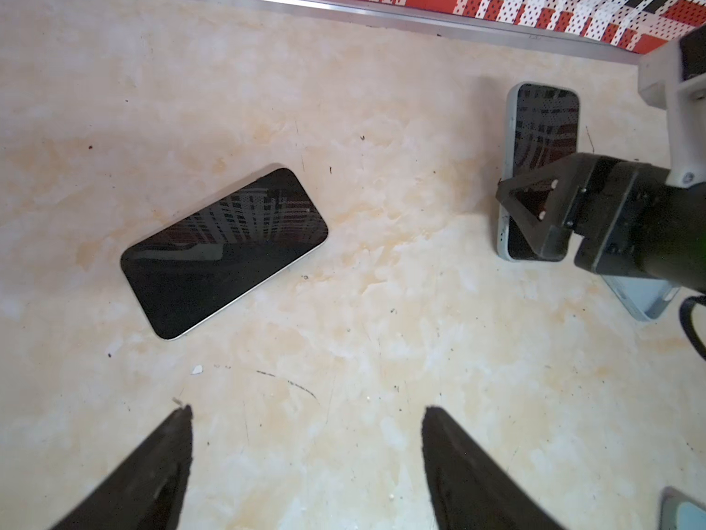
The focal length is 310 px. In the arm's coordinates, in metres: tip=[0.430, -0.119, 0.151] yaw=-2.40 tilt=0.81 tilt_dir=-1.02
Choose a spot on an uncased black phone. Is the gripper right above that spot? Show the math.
Uncased black phone: pixel (225, 252)
Spot straight below the gripper: (267, 391)
Gap right in the picture ≈ -0.034 m
Gap up in the picture ≈ 0.091 m
Picture right, in the arm's axes = (cos(yaw), sin(yaw)) = (cos(-2.40), sin(-2.40)) = (-0.737, -0.675)
Picture up, in the arm's axes = (-sin(yaw), cos(yaw)) = (0.675, -0.737)
Move = gap right × picture right + gap up × picture up = -0.034 × (-0.737, -0.675) + 0.091 × (0.675, -0.737) = (0.086, -0.044) m
Target = tip + move = (0.430, -0.119) + (0.086, -0.044) = (0.516, -0.163) m
Length of the move = √(0.086² + (-0.044)²) = 0.097 m
Lined up (within 0.02 m)? 0.097 ≥ 0.02, so no
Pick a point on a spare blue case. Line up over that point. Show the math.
Spare blue case: pixel (642, 296)
Spot straight below the gripper: (267, 391)
Gap right in the picture ≈ 0.373 m
Gap up in the picture ≈ 0.074 m
Picture right, in the arm's axes = (cos(yaw), sin(yaw)) = (cos(-2.40), sin(-2.40)) = (-0.737, -0.675)
Picture up, in the arm's axes = (-sin(yaw), cos(yaw)) = (0.675, -0.737)
Move = gap right × picture right + gap up × picture up = 0.373 × (-0.737, -0.675) + 0.074 × (0.675, -0.737) = (-0.225, -0.306) m
Target = tip + move = (0.430, -0.119) + (-0.225, -0.306) = (0.205, -0.425) m
Length of the move = √((-0.225)² + (-0.306)²) = 0.380 m
Lined up before the move (within 0.02 m)? 0.380 ≥ 0.02, so no
